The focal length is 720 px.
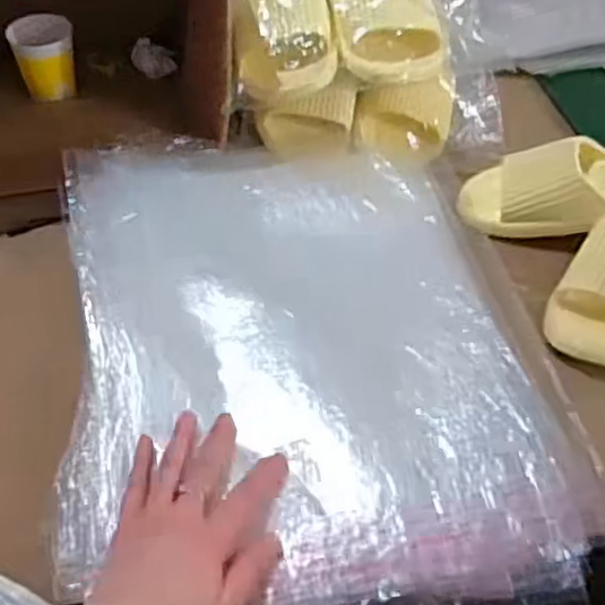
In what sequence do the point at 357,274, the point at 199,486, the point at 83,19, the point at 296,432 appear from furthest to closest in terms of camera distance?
the point at 83,19 > the point at 357,274 > the point at 296,432 > the point at 199,486

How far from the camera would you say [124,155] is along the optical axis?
2.164 feet

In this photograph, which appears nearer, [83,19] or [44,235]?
[44,235]

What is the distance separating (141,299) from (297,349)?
132 mm

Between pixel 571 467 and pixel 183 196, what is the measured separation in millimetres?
377

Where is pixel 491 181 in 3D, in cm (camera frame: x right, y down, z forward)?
(18.6, -12.0, 71.8)

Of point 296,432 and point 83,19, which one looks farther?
point 83,19

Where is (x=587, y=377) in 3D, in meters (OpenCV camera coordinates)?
(0.237, 0.061, 0.629)

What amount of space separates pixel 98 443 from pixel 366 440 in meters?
0.190

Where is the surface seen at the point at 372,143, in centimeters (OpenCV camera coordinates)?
(7.2, -16.3, 73.0)

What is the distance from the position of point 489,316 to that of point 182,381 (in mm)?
248

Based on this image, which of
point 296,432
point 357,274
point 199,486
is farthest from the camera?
point 357,274

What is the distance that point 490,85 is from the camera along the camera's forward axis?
0.791 m

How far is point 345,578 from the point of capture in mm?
470

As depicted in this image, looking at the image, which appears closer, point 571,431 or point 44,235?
point 571,431

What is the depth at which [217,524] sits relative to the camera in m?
0.463

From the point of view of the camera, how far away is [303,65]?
25.78 inches

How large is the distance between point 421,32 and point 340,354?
1.071ft

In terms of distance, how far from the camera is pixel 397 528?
1.588 feet

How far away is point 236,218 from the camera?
640mm

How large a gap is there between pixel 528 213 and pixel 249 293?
0.892ft

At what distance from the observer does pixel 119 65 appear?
82.5 cm

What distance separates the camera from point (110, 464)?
1.634ft
